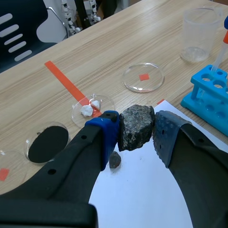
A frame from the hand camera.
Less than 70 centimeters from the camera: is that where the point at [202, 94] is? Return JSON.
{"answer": true}
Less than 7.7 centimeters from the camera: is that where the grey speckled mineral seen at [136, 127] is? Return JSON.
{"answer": false}
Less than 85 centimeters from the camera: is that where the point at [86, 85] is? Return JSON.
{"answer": true}
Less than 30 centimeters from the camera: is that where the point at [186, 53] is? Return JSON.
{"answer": false}
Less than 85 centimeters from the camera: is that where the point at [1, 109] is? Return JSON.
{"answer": true}
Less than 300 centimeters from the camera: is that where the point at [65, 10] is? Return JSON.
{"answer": true}
